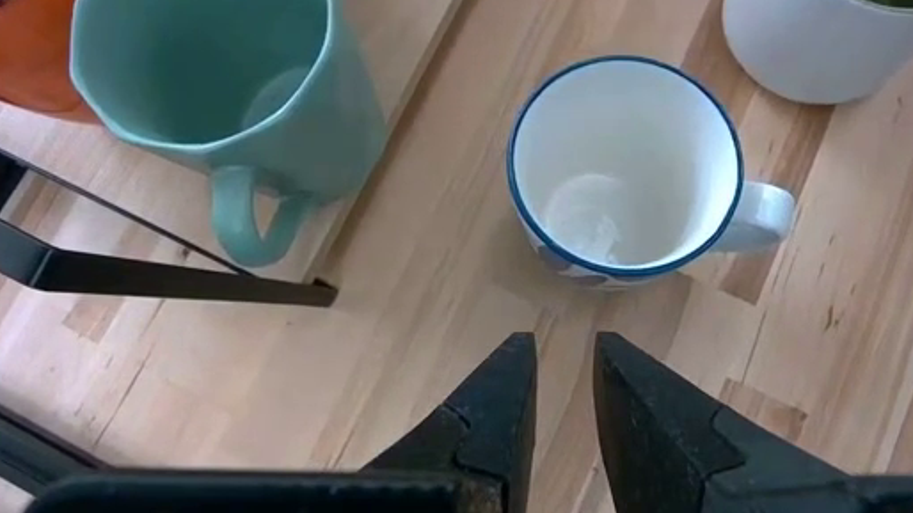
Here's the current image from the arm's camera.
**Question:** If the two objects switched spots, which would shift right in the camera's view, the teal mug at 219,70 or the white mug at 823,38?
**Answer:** the teal mug

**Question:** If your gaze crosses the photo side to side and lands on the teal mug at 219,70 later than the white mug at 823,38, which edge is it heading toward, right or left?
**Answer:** left

